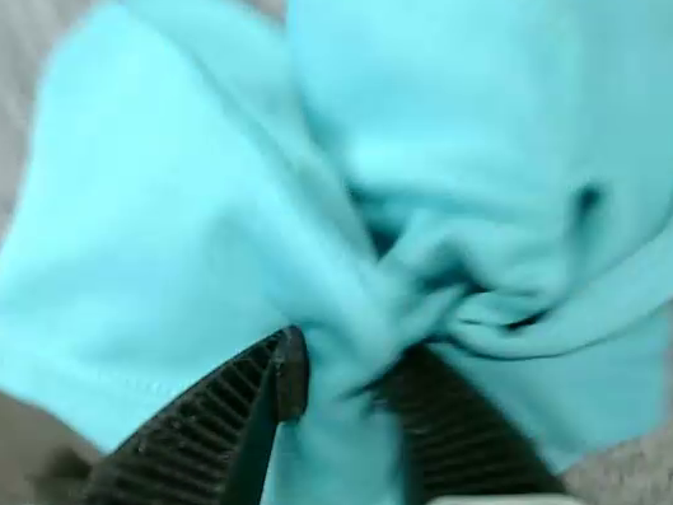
Is the point at (375, 364) less than 5 centimeters away from where the picture was taken?
Answer:
No
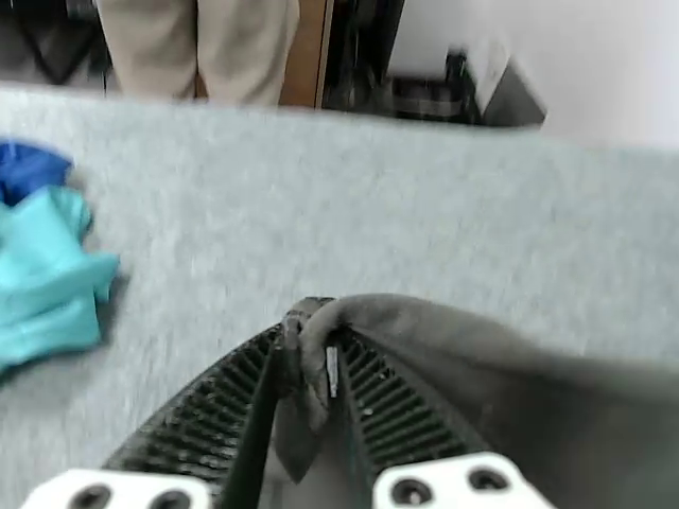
Is the point at (546, 92) less than 200 centimeters away from where the picture was taken?
Answer:
Yes
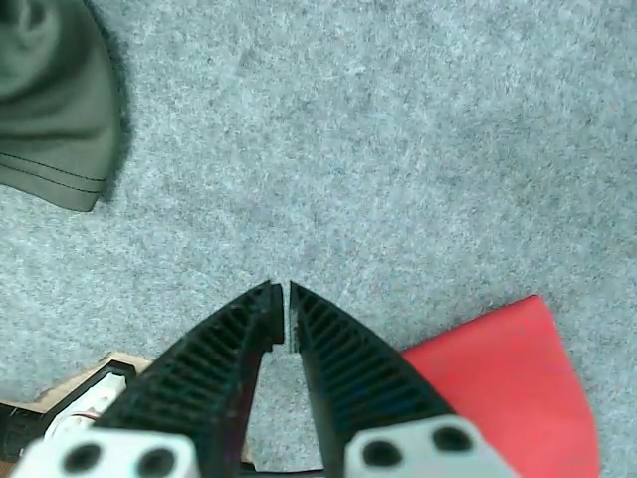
Is the point at (572, 171) less than 54 centimeters away from where the picture was taken?
Answer:
Yes
